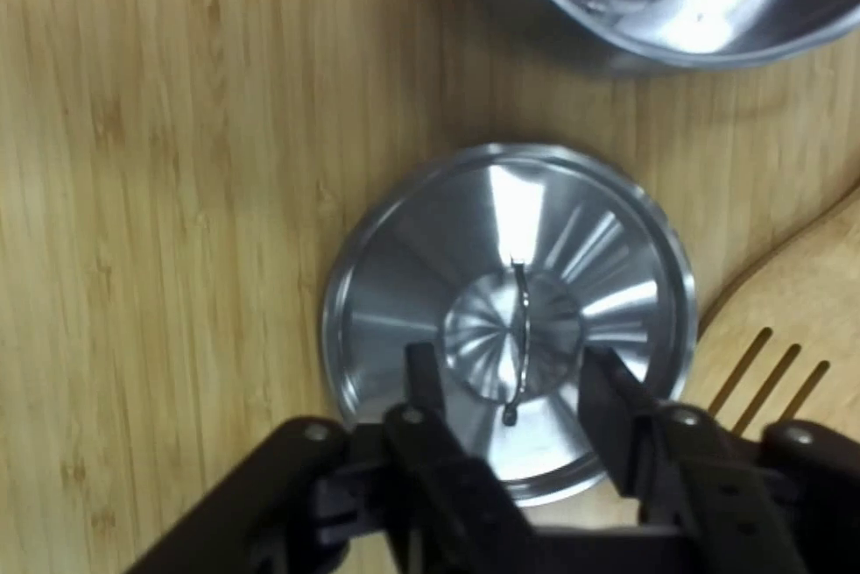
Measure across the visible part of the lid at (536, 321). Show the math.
Real span ≈ 12.0 cm
Endpoints: (350, 233), (681, 390)
Span in the image = √((681 - 350)² + (390 - 233)²) = 366 px
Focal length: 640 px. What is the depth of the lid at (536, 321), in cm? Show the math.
Depth = focal length × real span / span in the image = 640 × 12.0 / 366 = 21.0 cm
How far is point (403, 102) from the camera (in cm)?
19.9
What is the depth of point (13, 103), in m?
0.194
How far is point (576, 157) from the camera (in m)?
0.200
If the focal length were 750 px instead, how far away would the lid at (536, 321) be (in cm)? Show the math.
Depth = focal length × real span / span in the image = 750 × 12.0 / 366 = 24.6 cm
